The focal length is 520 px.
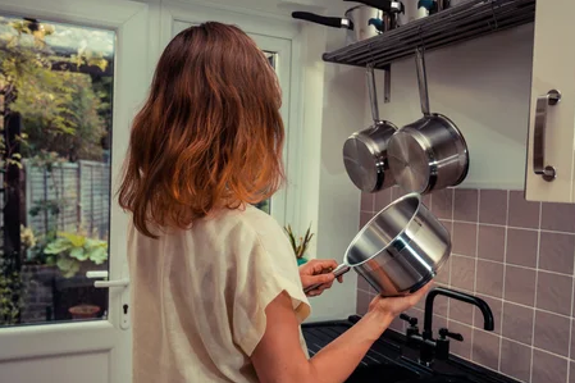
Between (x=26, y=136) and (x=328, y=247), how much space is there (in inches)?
43.2

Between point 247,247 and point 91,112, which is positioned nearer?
point 247,247

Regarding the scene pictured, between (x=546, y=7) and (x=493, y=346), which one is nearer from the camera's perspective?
(x=546, y=7)

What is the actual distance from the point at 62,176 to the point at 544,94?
139cm

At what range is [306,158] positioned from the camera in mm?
2002

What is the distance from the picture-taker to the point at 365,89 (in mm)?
1988

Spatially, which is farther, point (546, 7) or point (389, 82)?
point (389, 82)

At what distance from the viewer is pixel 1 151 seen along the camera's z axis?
1558 mm

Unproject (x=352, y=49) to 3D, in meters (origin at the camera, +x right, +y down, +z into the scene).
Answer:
(0.20, -0.44, 1.62)

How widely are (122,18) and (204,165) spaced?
3.64 feet

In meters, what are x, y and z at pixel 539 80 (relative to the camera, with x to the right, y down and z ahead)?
(0.42, -0.18, 0.88)

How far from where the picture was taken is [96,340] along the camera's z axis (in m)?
1.65

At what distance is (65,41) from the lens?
163 centimetres

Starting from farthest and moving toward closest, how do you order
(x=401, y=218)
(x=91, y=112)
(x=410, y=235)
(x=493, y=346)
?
(x=91, y=112)
(x=493, y=346)
(x=401, y=218)
(x=410, y=235)

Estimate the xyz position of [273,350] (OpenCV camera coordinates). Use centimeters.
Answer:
(-2, 23, 75)

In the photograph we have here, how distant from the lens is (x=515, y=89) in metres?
1.38

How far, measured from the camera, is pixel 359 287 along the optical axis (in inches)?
78.6

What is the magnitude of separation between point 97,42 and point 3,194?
564 mm

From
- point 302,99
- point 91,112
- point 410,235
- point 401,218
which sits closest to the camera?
point 410,235

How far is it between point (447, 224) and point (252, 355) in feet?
3.27

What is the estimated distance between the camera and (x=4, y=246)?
157 centimetres

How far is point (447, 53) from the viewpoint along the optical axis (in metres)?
1.60

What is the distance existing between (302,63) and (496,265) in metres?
1.03
